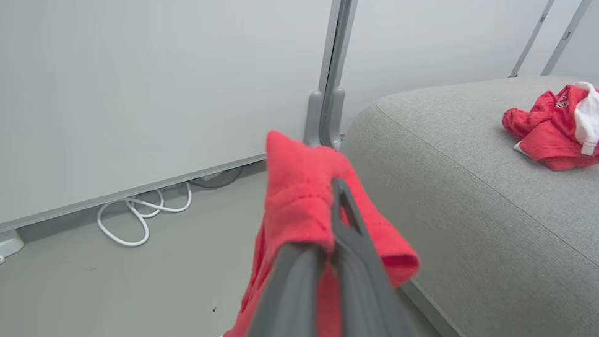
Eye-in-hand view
Guess how far the white panel at column 552, row 39 is from the lens.
Around 45.2 in
Is the distance from the camera to the spot at pixel column 250, row 52 smaller than the distance from the camera to the spot at pixel column 80, row 6? (yes/no)
No
What depth would a depth sensor at the camera report for the spot at pixel column 273, row 98?
Around 29.2 in
The spot at pixel column 31, row 152 is how far from the camera?
Around 21.4 in
